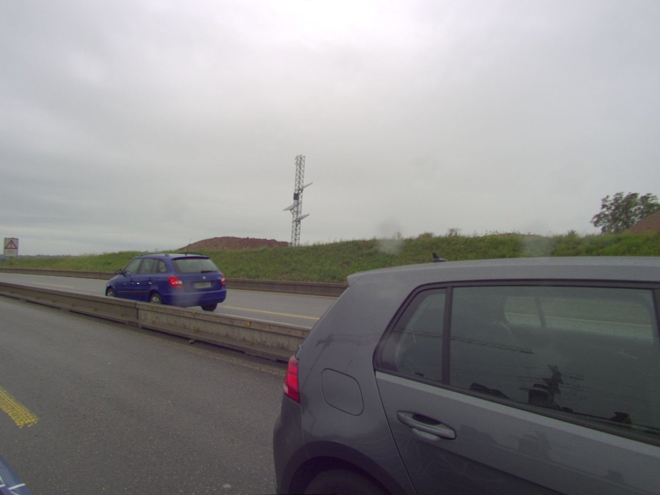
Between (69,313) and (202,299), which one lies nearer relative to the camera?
(202,299)

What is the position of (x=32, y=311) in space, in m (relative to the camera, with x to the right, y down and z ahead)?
(-7.99, 1.66, 10.60)

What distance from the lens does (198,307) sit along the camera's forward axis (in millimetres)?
8251

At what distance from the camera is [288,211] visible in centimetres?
4343

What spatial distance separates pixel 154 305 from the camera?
9304 millimetres

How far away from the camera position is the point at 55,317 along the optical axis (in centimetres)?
954

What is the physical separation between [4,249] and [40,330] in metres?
46.1

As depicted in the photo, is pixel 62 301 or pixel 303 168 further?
pixel 303 168

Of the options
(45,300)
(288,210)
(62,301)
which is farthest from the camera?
(288,210)

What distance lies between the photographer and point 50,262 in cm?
5548

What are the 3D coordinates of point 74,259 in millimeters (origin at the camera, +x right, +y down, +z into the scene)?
(-35353, 1588, 54656)

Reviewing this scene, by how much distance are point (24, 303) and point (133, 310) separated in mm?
7074

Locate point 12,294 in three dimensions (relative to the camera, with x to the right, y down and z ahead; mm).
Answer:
(-11535, 1647, 14286)

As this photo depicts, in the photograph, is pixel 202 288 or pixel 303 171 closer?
pixel 202 288

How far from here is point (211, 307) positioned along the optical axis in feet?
26.6

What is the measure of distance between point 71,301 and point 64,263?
50.3m

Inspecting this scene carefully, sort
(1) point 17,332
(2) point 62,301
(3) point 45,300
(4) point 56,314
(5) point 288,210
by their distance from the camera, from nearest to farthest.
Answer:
(1) point 17,332, (4) point 56,314, (2) point 62,301, (3) point 45,300, (5) point 288,210

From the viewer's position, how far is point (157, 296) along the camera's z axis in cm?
932

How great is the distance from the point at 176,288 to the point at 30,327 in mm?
2990

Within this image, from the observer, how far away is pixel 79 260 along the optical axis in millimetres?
50945

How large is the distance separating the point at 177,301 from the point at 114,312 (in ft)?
4.47

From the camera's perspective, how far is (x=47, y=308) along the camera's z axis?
448 inches

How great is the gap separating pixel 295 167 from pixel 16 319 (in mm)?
35997
